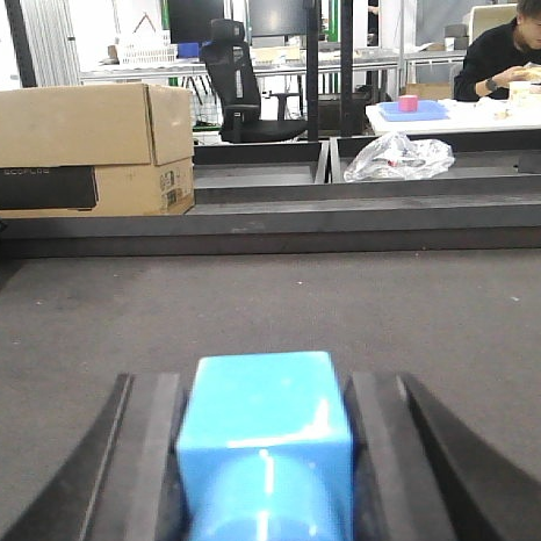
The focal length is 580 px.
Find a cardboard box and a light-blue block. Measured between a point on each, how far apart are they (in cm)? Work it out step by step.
Cardboard box: at (95, 150), depth ≈ 95.3 cm
Light-blue block: at (266, 438), depth ≈ 9.0 cm
Offset in the image plane ≈ 34.4 cm
Depth offset = 95.3 − 9.0 = 86.3 cm
Total distance = √(offset in the image plane² + depth offset²) = √(34.4² + 86.3²) = 92.9 cm
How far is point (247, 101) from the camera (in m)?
3.15
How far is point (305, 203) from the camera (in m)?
1.14
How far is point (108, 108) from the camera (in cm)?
92.8
